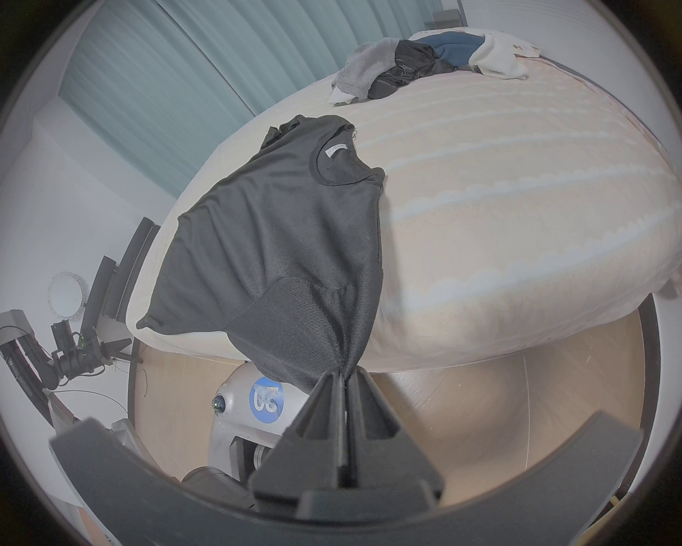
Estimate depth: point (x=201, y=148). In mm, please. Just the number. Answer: 1405
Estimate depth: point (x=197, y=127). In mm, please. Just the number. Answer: 1198
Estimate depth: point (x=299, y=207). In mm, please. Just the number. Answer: 206
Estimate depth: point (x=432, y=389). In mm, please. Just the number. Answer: 409
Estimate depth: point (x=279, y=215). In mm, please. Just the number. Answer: 214
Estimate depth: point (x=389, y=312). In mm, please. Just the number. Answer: 133
